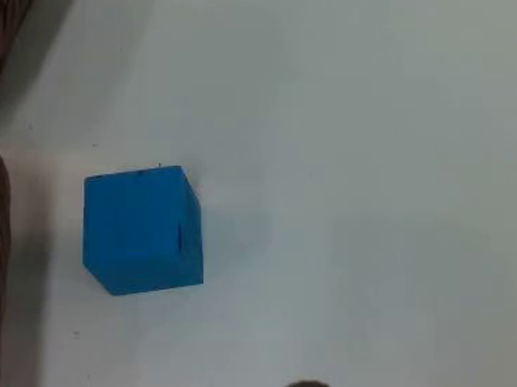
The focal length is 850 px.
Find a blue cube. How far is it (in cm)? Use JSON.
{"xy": [142, 230], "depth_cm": 42.3}
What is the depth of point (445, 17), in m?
0.536
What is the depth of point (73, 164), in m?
0.501
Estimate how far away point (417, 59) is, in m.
0.523
